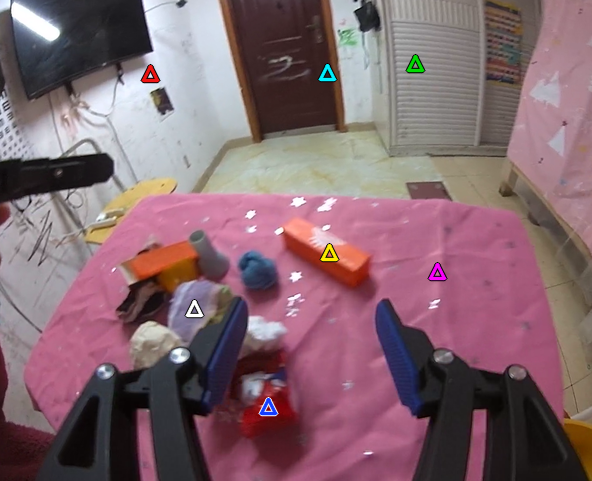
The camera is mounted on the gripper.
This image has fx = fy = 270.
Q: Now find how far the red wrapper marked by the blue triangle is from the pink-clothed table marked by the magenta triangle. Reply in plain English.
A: Estimated: 18.2 cm.
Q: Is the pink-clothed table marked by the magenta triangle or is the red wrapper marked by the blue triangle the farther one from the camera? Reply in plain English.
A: The farther one is the pink-clothed table.
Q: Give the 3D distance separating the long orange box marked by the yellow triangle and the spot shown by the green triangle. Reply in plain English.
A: roughly 180.7 cm
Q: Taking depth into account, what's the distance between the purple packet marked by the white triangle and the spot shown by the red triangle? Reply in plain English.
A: I get 179.7 cm.
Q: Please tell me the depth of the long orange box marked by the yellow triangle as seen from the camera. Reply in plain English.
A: The depth is 23.2 cm.
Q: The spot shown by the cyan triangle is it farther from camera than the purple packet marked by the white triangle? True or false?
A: True.
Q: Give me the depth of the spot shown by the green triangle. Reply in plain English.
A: 136.7 cm or so.
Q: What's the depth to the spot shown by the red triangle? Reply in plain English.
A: The depth is 129.3 cm.
